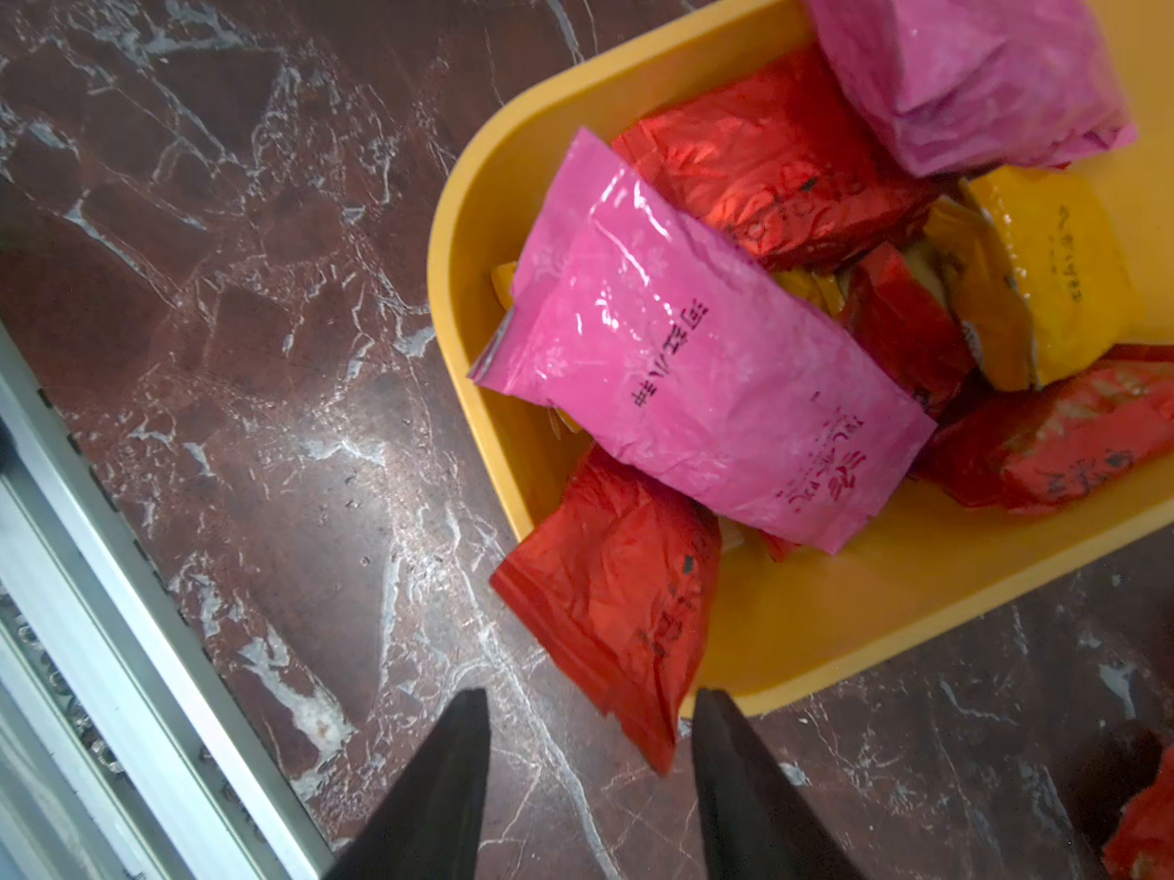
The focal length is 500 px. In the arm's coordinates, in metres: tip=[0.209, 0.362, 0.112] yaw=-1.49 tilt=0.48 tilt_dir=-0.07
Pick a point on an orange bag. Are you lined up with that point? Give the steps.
Orange bag: pixel (1048, 275)
Spot straight below the gripper: (588, 692)
Offset right in the image ≈ 0.129 m
Offset up in the image ≈ 0.092 m
Image right, in the arm's axes = (cos(yaw), sin(yaw)) = (cos(-1.49), sin(-1.49)) = (0.081, -0.997)
Image up, in the arm's axes = (-sin(yaw), cos(yaw)) = (0.997, 0.081)
Move = offset right × image right + offset up × image up = 0.129 × (0.081, -0.997) + 0.092 × (0.997, 0.081) = (0.102, -0.121) m
Target = tip + move = (0.209, 0.362) + (0.102, -0.121) = (0.311, 0.241) m
Length of the move = √(0.102² + (-0.121)²) = 0.158 m
Lined up (within 0.02 m)? 0.158 ≥ 0.02, so no
